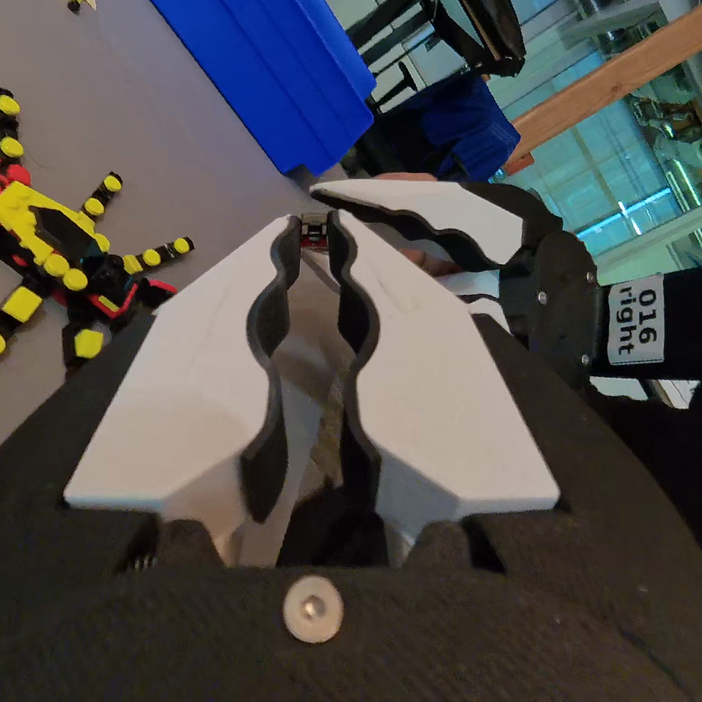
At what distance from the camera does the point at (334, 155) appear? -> Roughly 16.8 in from the viewpoint.
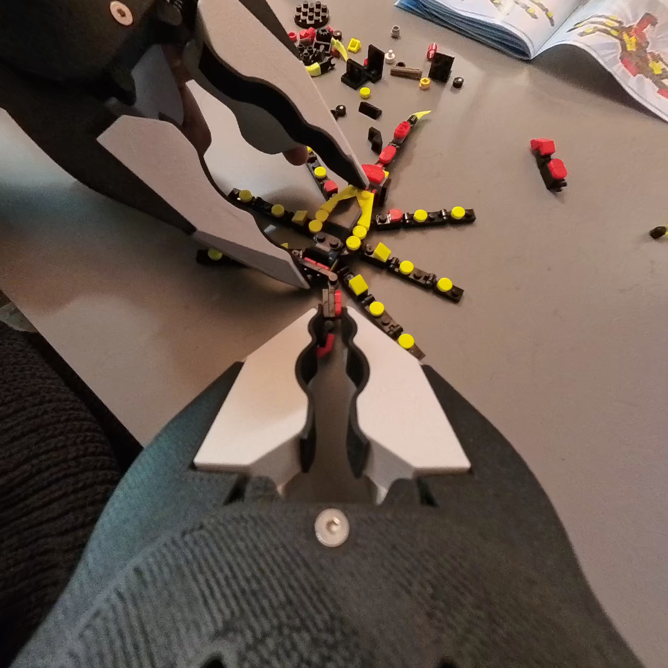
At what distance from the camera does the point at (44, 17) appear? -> Roughly 3.3 in from the viewpoint.
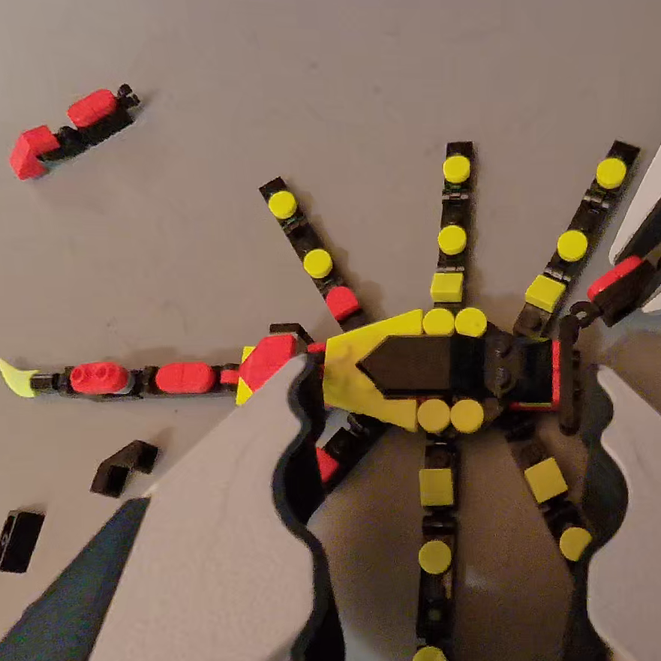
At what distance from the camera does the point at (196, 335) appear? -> Roughly 7.6 in from the viewpoint.
